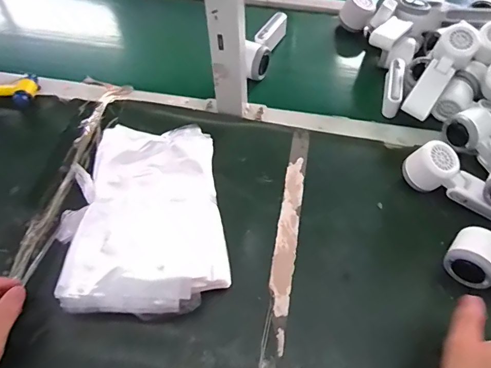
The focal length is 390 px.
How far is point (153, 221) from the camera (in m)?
0.455
